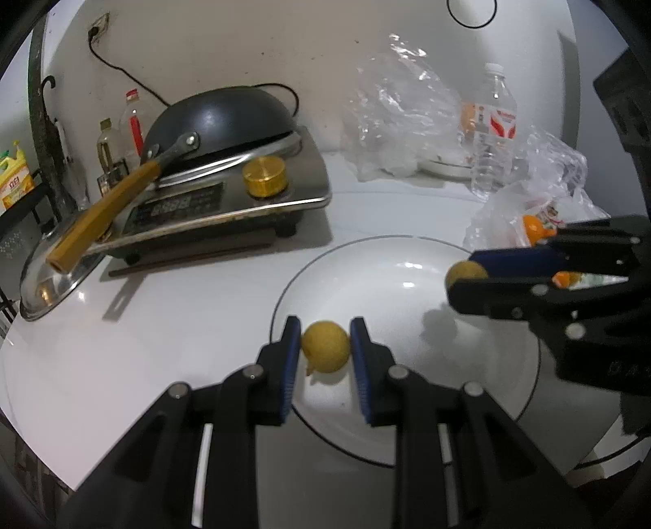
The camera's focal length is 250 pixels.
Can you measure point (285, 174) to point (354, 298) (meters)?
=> Around 0.121 m.
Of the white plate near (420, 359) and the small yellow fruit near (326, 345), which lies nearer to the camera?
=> I'd say the small yellow fruit.
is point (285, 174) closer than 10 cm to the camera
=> Nope.
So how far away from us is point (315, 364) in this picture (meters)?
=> 0.109 m or so.
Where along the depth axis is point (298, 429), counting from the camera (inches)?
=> Maybe 4.8 in.
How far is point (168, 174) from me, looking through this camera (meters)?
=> Around 0.255 m.
